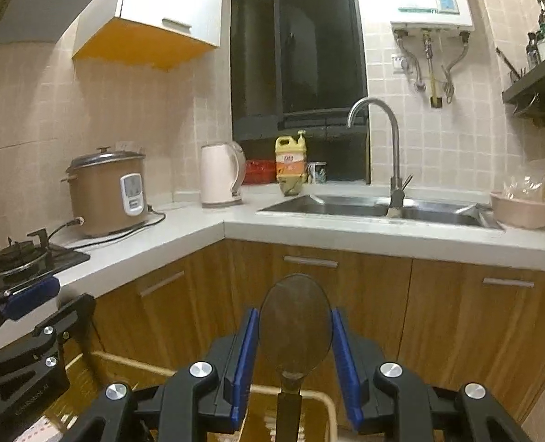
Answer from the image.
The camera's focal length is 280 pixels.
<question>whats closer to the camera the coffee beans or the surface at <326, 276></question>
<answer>Coffee beans not found.</answer>
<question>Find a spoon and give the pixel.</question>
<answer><296, 326></answer>
